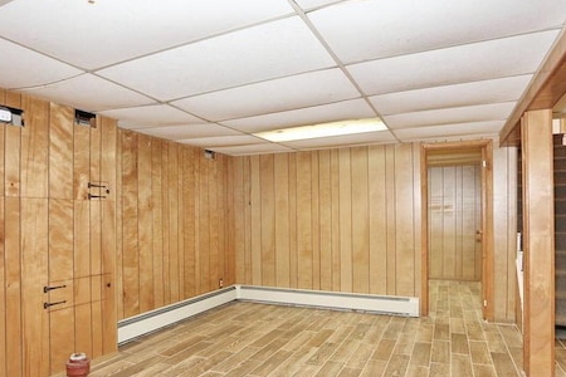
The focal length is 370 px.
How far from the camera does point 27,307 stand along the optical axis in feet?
8.92

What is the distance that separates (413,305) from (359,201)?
155 cm

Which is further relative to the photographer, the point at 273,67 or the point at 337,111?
the point at 337,111

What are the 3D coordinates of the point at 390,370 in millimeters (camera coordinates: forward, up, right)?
(3152, -1589, 935)

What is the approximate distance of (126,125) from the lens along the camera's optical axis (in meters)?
3.85

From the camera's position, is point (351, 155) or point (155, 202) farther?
point (351, 155)

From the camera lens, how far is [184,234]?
486 cm

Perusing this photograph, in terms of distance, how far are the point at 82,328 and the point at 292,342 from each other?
206cm

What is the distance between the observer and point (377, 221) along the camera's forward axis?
201 inches

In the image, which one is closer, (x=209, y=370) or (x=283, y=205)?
(x=209, y=370)

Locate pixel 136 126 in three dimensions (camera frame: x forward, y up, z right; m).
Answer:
(3.91, 0.65, -1.55)

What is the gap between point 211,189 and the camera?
5.51 m

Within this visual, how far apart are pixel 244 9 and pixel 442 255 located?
7.23m

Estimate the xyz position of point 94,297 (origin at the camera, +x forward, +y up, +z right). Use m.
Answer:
(3.26, -1.00, -1.72)

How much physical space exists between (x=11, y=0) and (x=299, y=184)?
170 inches

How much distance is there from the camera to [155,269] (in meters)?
4.31

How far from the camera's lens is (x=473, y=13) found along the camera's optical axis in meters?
1.82

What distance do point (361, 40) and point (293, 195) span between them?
3.69m

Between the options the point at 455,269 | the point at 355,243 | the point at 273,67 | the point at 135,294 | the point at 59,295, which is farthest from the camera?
the point at 455,269

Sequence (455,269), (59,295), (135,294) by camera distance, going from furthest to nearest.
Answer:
(455,269)
(135,294)
(59,295)

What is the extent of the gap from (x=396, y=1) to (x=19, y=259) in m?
3.00

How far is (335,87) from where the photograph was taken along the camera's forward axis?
2.81 m

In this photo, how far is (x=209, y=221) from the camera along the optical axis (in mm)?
5404
